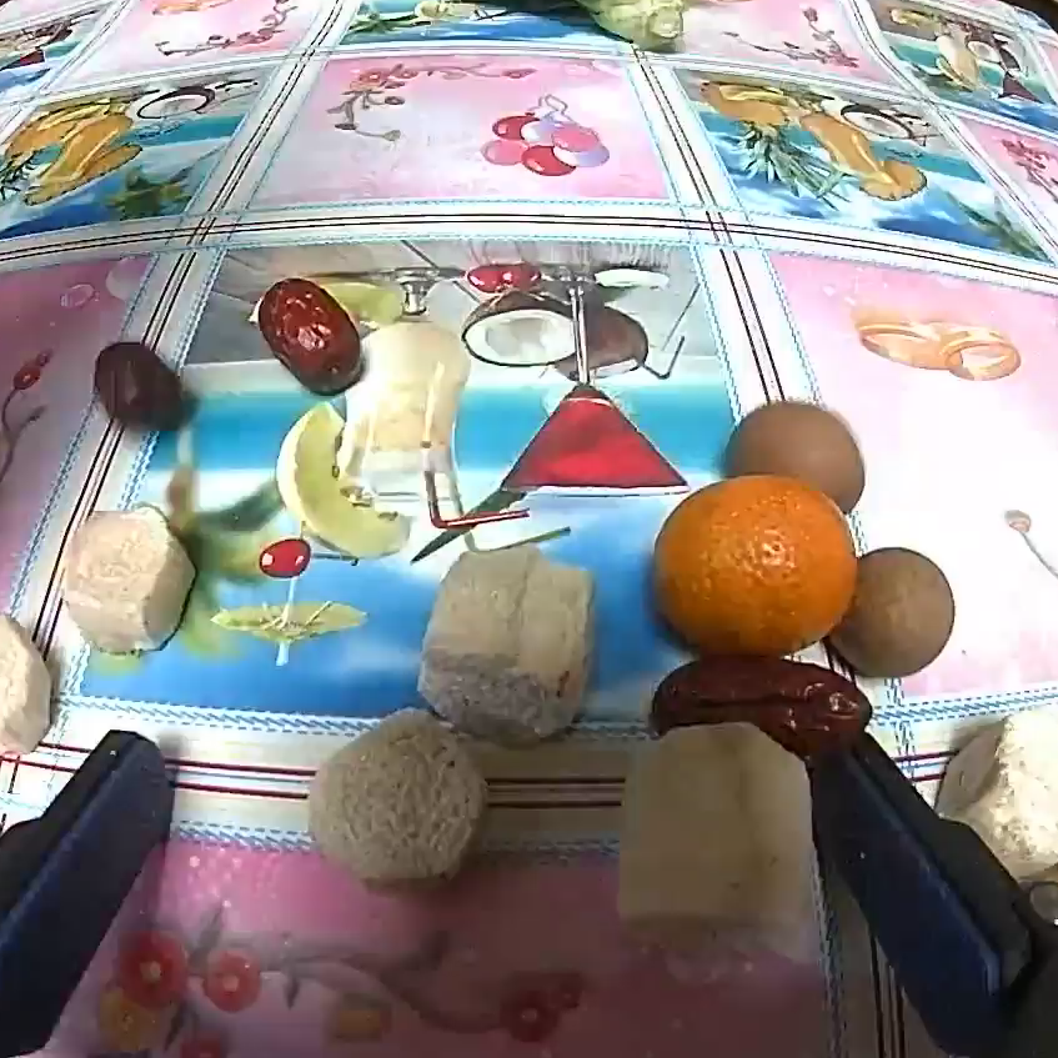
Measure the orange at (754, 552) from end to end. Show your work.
True span ~ 2.7 cm
Edge pixels: (754, 475), (754, 655)
Span in pixels = 655 - 475 = 180 px
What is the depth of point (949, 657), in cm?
12.3
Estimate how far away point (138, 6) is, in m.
0.347
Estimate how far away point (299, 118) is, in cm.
24.4
